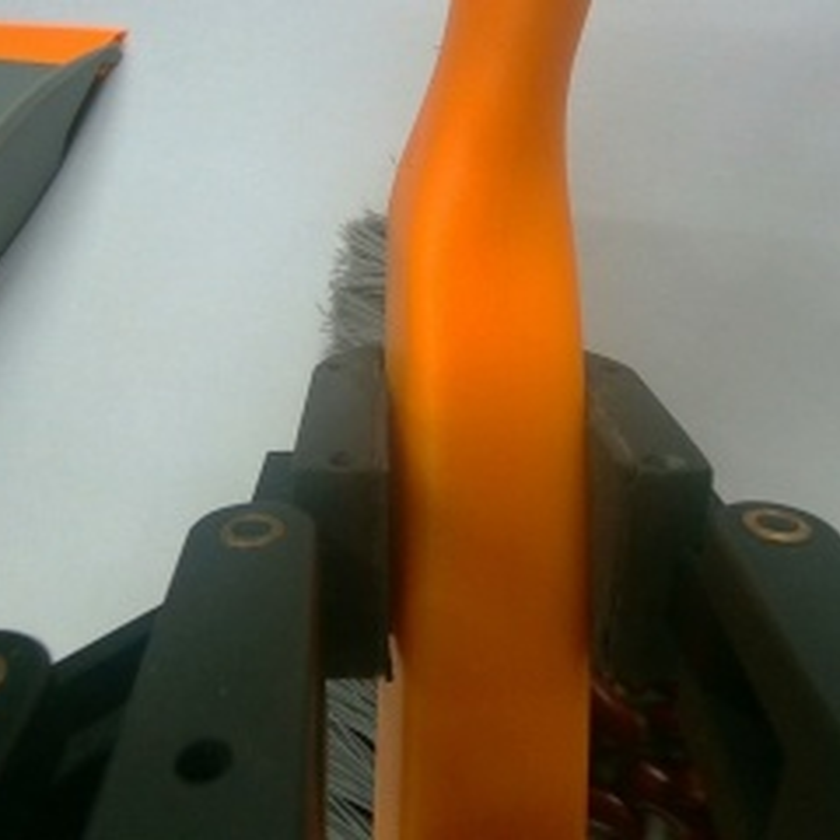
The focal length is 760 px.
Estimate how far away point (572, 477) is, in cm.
7.5
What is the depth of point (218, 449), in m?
0.165
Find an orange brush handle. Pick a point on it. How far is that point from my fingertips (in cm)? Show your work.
Where the fingertips would meet: at (471, 464), depth ≈ 11.2 cm
Orange brush handle: at (481, 740), depth ≈ 7.2 cm
Forward = object depth - fingertip depth = 7.2 - 11.2 = -4.0 cm
Right of the fingertips ≈ -0.2 cm
Down from the fingertips ≈ 2.4 cm
Total distance = √(forward² + right² + down²) = √((-4.0)² + (-0.2)² + 2.4²) = 4.7 cm
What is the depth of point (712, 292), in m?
0.131
